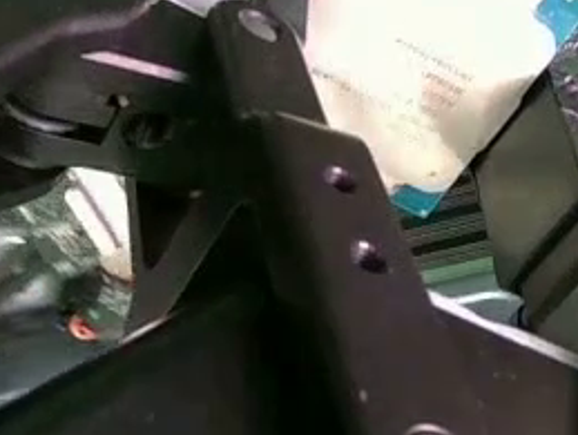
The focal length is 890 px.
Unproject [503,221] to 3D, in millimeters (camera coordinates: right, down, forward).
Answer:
(35, 1, 142)

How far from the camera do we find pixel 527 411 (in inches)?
3.24

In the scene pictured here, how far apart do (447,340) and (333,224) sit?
0.01 meters

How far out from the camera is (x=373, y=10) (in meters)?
0.14

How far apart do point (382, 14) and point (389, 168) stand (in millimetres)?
30

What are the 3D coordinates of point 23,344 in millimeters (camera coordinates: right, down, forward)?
(-92, 43, 322)

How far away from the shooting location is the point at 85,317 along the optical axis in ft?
0.88

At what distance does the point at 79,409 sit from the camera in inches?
2.52

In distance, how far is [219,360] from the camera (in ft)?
0.24

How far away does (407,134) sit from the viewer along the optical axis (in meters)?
0.15

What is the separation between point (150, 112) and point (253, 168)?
0.076 ft

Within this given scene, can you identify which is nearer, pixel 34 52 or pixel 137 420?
pixel 137 420

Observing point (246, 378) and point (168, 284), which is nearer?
point (246, 378)

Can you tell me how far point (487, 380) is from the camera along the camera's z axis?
83 mm

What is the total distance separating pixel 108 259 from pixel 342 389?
0.684 ft

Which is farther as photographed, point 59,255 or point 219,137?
point 59,255

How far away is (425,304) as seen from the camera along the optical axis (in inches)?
3.06

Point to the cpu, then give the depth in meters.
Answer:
(429,45), 0.142 meters
